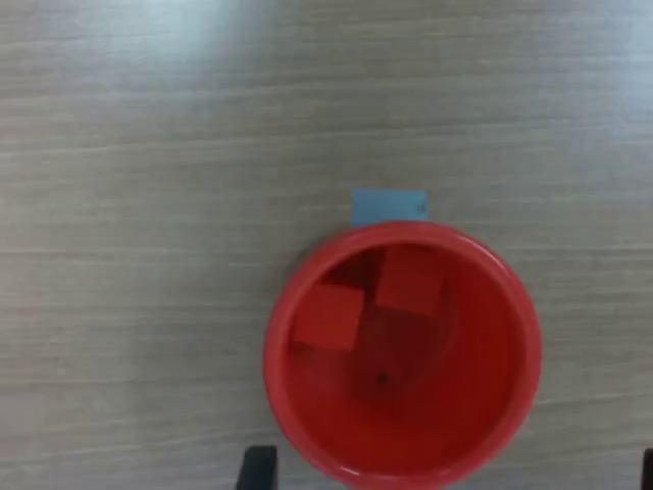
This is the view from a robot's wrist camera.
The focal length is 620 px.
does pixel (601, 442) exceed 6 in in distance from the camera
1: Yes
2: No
1

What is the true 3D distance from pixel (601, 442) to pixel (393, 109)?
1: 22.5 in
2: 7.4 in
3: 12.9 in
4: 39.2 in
2

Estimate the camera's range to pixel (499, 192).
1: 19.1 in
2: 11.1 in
2

